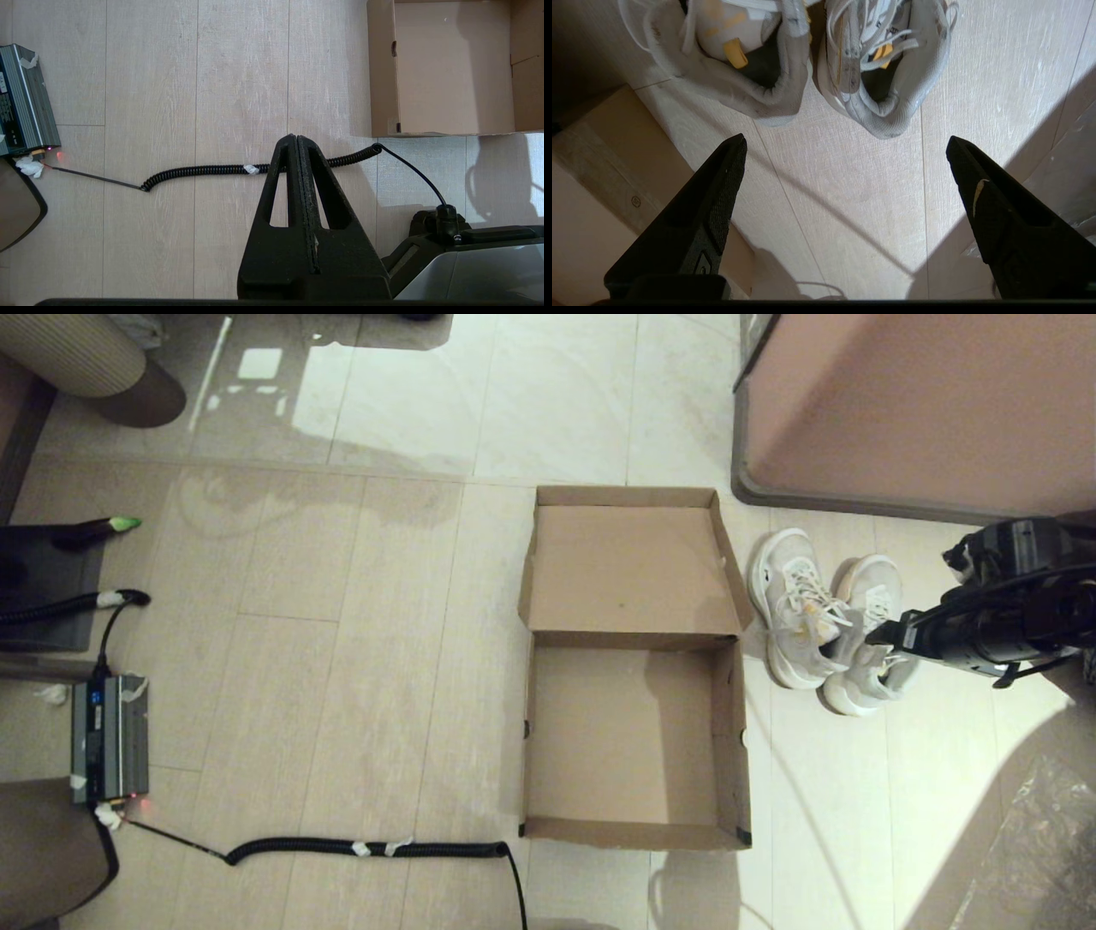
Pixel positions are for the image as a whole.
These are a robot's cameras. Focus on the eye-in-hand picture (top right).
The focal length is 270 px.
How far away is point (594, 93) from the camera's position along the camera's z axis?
29.5 centimetres

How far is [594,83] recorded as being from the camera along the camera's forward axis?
11.44 inches

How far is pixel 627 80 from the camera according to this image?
29.3 centimetres

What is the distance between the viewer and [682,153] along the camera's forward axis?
0.350 metres

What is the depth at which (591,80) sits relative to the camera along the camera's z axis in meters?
0.289

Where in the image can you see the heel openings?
[752, 64]

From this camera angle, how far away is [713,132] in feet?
1.101
